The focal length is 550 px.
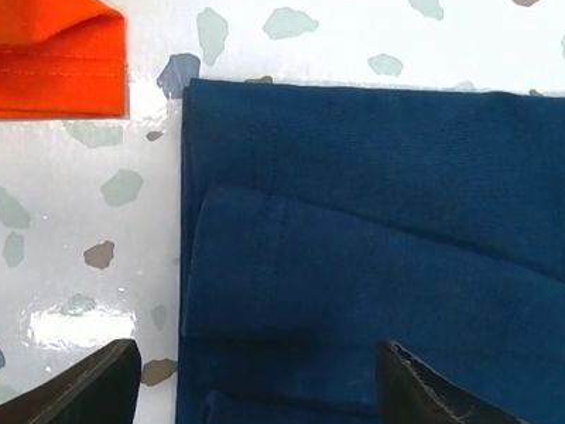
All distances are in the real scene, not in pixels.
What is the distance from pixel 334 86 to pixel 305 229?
47 mm

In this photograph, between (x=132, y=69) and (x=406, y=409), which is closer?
(x=406, y=409)

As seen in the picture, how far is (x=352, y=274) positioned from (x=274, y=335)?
3.4 cm

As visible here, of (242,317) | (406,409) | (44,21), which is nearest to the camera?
(406,409)

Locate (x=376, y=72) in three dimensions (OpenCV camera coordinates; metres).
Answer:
(0.031, -0.045, 0.185)

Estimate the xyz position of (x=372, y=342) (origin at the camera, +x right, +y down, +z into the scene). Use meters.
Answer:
(0.031, 0.045, 0.187)

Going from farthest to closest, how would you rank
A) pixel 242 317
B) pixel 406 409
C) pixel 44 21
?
pixel 242 317, pixel 44 21, pixel 406 409

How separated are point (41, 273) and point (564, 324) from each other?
0.18 meters

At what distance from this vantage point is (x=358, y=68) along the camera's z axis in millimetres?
184

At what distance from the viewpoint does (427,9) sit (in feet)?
0.60

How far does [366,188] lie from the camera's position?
0.18 metres

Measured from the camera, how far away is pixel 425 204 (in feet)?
0.61

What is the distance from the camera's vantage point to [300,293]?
18.5cm

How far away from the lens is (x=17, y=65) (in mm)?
172

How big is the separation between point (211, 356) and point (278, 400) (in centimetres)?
2.9

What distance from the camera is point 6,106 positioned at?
17.2 centimetres

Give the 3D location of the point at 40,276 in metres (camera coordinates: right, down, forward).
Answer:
(-0.080, 0.021, 0.181)

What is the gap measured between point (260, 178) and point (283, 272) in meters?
0.03

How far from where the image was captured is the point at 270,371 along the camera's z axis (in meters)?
0.19

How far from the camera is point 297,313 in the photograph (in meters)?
0.18

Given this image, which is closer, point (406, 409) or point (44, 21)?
point (406, 409)

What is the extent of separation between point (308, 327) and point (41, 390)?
0.10 meters

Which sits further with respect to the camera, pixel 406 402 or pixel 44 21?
pixel 44 21
